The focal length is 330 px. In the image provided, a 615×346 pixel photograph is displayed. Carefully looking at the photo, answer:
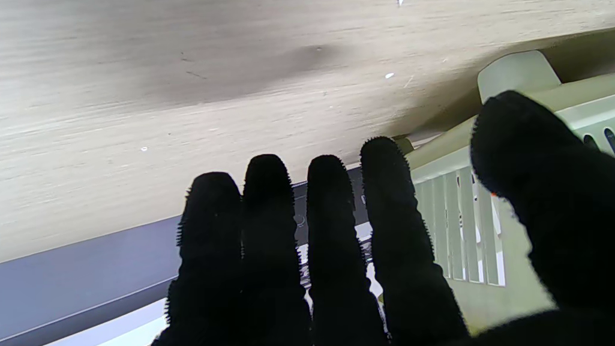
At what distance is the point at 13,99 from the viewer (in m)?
0.12

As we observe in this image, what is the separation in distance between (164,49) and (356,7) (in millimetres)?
73

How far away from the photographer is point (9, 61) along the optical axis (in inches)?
4.14

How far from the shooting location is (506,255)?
224mm

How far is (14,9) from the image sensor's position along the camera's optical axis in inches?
3.46

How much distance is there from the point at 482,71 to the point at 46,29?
0.848ft

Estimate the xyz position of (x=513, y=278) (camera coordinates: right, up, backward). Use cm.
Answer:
(14.3, -7.3, -21.7)

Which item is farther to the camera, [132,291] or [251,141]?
[132,291]

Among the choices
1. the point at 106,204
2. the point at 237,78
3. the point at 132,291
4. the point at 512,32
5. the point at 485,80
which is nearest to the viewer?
the point at 237,78

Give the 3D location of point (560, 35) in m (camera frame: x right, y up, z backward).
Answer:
(0.179, 0.097, -0.220)

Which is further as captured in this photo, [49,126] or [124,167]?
[124,167]

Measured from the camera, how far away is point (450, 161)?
0.27 metres

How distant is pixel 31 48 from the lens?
103 millimetres

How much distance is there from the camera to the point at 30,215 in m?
0.29

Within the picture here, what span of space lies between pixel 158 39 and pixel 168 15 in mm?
12

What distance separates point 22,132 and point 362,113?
209mm

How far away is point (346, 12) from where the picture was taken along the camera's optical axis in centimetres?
12.8

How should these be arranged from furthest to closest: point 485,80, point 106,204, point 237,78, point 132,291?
point 132,291, point 106,204, point 485,80, point 237,78

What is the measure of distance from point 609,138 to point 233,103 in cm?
25.8

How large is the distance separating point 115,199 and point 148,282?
0.29 metres

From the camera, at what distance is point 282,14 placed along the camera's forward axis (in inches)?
4.68

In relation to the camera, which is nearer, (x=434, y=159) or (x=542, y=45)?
(x=542, y=45)

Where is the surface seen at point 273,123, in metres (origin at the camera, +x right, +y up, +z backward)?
(-0.023, 0.034, -0.232)
